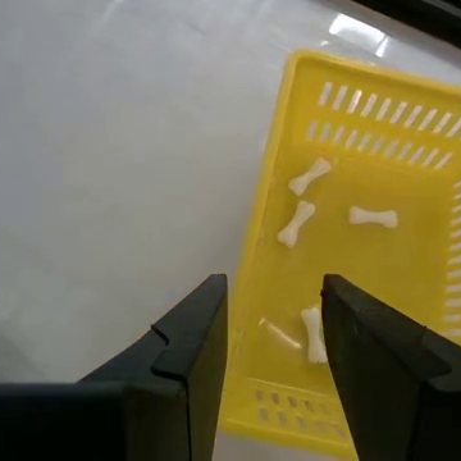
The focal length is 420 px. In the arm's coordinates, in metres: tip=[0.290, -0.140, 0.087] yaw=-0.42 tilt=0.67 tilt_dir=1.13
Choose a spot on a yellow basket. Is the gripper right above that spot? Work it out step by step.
Yellow basket: at (430, 145)
Spot straight below the gripper: (263, 325)
Gap right in the picture: about 0.082 m
Gap up in the picture: about 0.086 m
Picture right, in the arm's axes = (cos(yaw), sin(yaw)) = (cos(-0.42), sin(-0.42)) = (0.913, -0.408)
Picture up, in the arm's axes = (-sin(yaw), cos(yaw)) = (0.408, 0.913)
Move = gap right * picture right + gap up * picture up = 0.082 * (0.913, -0.408) + 0.086 * (0.408, 0.913) = (0.110, 0.045) m
Target = tip + move = (0.290, -0.140) + (0.110, 0.045) = (0.400, -0.095) m
Length of the move = sqrt(0.110^2 + 0.045^2) = 0.119 m
Lined up (within 0.02 m)? 0.119 >= 0.02, so no
